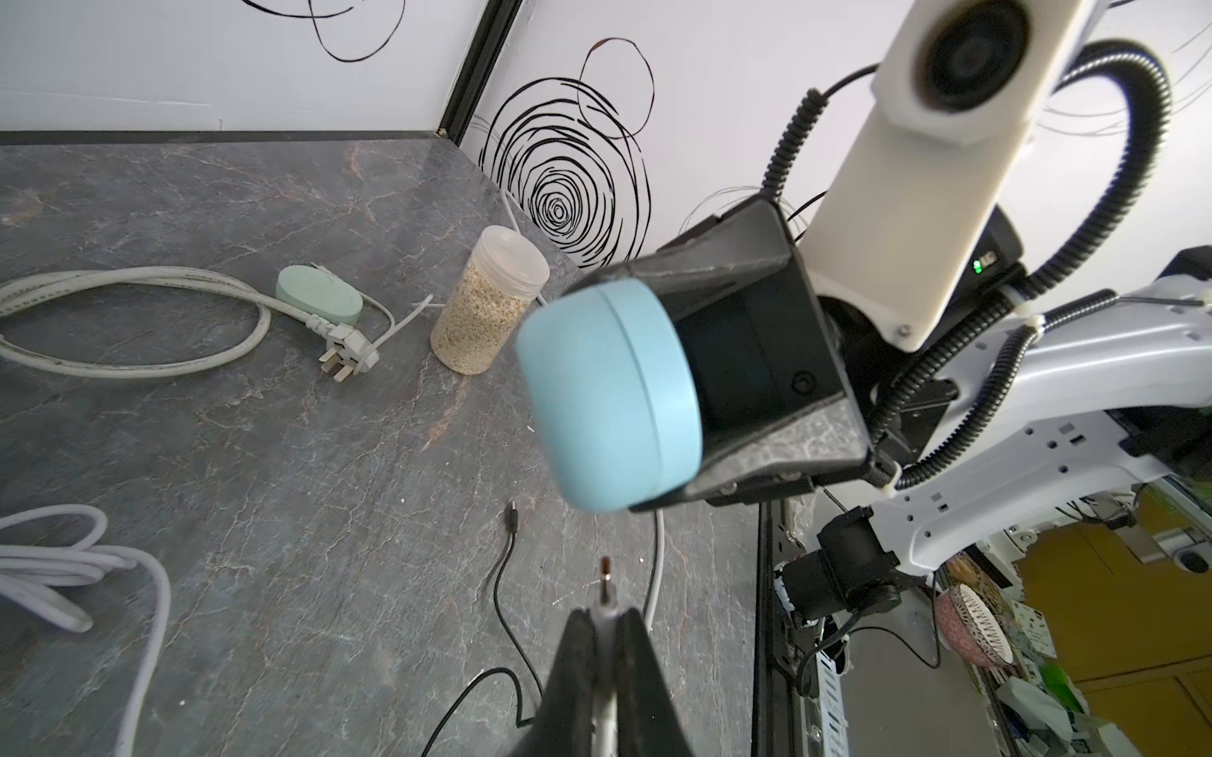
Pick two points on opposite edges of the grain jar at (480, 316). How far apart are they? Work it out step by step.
Physical size ≈ 13.4 cm
Edge pixels: (451, 368), (525, 238)
Size in the image = √((525 - 451)² + (368 - 238)²) = 150 px
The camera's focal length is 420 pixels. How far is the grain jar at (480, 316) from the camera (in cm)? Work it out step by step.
Distance = focal length × physical size / size in the image = 420 × 13.4 / 150 = 37.5 cm
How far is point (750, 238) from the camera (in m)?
0.128
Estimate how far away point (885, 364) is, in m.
0.159
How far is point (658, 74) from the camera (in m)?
0.602
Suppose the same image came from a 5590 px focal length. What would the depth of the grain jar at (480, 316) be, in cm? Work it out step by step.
Distance = focal length × physical size / size in the image = 5590 × 13.4 / 150 = 499.4 cm
